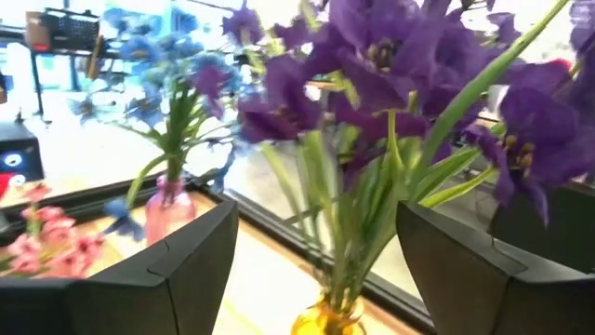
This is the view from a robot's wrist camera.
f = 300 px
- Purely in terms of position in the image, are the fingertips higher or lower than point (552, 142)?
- lower
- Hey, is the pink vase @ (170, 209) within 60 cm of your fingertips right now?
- yes
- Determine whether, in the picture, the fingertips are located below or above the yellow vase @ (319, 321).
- above
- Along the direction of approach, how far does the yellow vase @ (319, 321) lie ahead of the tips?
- ~7.2 cm
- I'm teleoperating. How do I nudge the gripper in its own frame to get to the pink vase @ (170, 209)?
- left by 16.0 cm, down by 12.1 cm and forward by 22.0 cm
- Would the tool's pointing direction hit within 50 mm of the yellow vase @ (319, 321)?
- no
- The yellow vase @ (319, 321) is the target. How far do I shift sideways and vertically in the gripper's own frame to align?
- right by 0.7 cm and down by 13.2 cm
